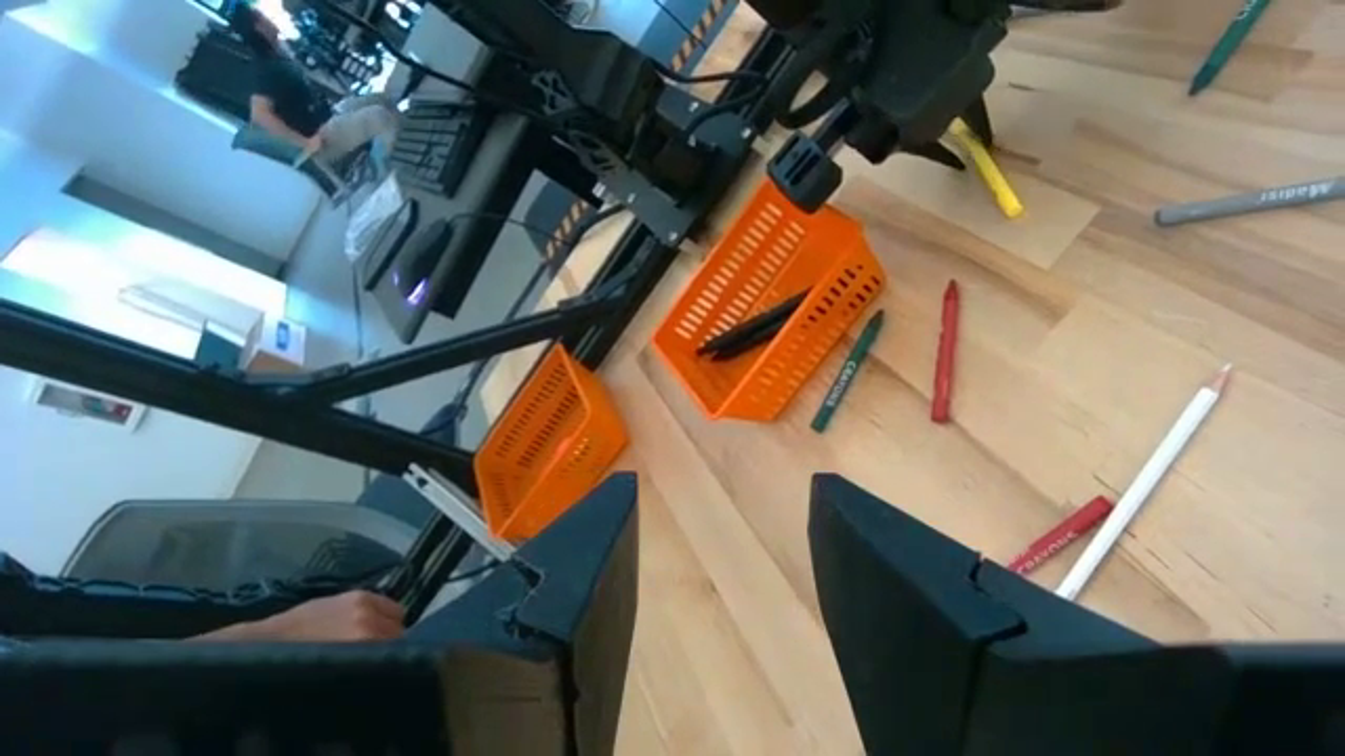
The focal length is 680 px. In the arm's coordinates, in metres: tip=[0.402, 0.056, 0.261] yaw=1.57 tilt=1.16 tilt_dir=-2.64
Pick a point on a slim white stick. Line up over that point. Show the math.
Slim white stick: at (1188, 423)
Going straight down, the gripper lands at: (1210, 687)
Gap right in the picture: about 0.031 m, after correcting for the viewing angle (in raw pixels, the point is left of the landing spot)
Gap up in the picture: about 0.102 m
Picture right, in the arm's axes = (cos(yaw), sin(yaw)) = (cos(1.57), sin(1.57)) = (0.001, 1.000)
Picture up, in the arm's axes = (-sin(yaw), cos(yaw)) = (-1.000, 0.001)
Move = gap right * picture right + gap up * picture up = 0.031 * (0.001, 1.000) + 0.102 * (-1.000, 0.001) = (-0.102, 0.031) m
Target = tip + move = (0.402, 0.056) + (-0.102, 0.031) = (0.300, 0.087) m
Distance to move = sqrt((-0.102)^2 + 0.031^2) = 0.107 m
Already lined up (within 0.02 m)? 0.107 >= 0.02, so no
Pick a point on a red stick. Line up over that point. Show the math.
Red stick: at (1095, 511)
Going straight down, the gripper lands at: (1210, 687)
Gap right in the picture: about -0.015 m
Gap up in the picture: about 0.076 m
Picture right, in the arm's axes = (cos(yaw), sin(yaw)) = (cos(1.57), sin(1.57)) = (0.001, 1.000)
Picture up, in the arm's axes = (-sin(yaw), cos(yaw)) = (-1.000, 0.001)
Move = gap right * picture right + gap up * picture up = -0.015 * (0.001, 1.000) + 0.076 * (-1.000, 0.001) = (-0.076, -0.015) m
Target = tip + move = (0.402, 0.056) + (-0.076, -0.015) = (0.326, 0.041) m
Distance to move = sqrt((-0.076)^2 + (-0.015)^2) = 0.077 m
Already lined up (within 0.02 m)? 0.077 >= 0.02, so no
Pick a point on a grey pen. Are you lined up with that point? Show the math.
Grey pen: at (1325, 190)
Going straight down, the gripper lands at: (1210, 687)
Gap right in the picture: about 0.110 m
Gap up in the picture: about 0.183 m
Picture right, in the arm's axes = (cos(yaw), sin(yaw)) = (cos(1.57), sin(1.57)) = (0.001, 1.000)
Picture up, in the arm's axes = (-sin(yaw), cos(yaw)) = (-1.000, 0.001)
Move = gap right * picture right + gap up * picture up = 0.110 * (0.001, 1.000) + 0.183 * (-1.000, 0.001) = (-0.183, 0.110) m
Target = tip + move = (0.402, 0.056) + (-0.183, 0.110) = (0.219, 0.166) m
Distance to move = sqrt((-0.183)^2 + 0.110^2) = 0.214 m
Lined up (within 0.02 m)? 0.214 >= 0.02, so no
